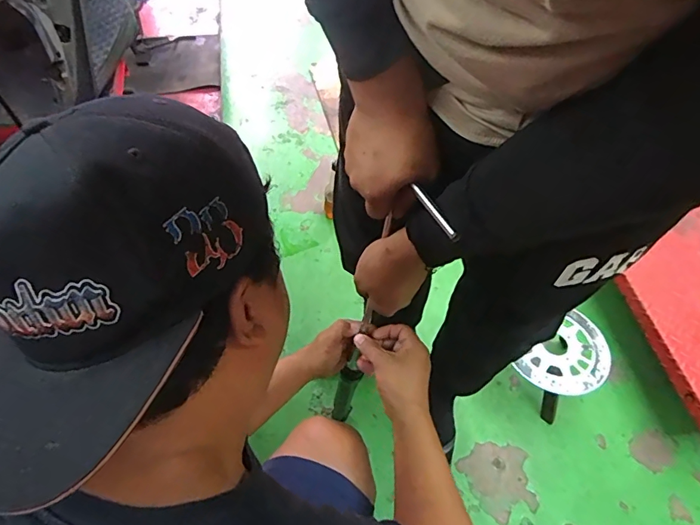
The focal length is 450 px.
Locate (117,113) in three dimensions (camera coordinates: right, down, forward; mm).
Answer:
(-137, -88, 257)

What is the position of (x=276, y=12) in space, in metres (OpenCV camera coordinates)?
(-0.310, -1.041, 1.874)

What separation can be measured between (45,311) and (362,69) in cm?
29.7

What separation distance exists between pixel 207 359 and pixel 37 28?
32.92 inches

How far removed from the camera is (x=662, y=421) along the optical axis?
42.06 inches

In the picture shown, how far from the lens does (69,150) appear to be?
228mm

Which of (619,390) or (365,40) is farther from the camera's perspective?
(619,390)

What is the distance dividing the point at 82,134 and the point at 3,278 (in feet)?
0.284

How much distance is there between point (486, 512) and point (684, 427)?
0.496 m

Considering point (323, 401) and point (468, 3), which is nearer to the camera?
point (468, 3)

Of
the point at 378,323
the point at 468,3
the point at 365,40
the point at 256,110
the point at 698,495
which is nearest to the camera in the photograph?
the point at 468,3

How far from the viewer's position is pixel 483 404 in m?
1.041

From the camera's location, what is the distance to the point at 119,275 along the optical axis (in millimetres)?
230

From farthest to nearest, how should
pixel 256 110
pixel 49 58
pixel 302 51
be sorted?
pixel 302 51
pixel 256 110
pixel 49 58

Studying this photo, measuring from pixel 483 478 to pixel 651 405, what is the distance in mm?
436

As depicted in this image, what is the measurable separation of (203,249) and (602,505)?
1.052 m

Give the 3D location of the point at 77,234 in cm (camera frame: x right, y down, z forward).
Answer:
(-13.6, -1.4, 21.5)

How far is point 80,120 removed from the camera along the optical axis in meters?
0.250

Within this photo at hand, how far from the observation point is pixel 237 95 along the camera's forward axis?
160.1 cm

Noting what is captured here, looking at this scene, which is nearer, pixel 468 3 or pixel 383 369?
pixel 468 3

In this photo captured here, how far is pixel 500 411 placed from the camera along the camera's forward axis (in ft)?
3.418

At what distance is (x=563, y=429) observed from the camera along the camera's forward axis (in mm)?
1045

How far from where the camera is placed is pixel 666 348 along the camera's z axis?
1018mm
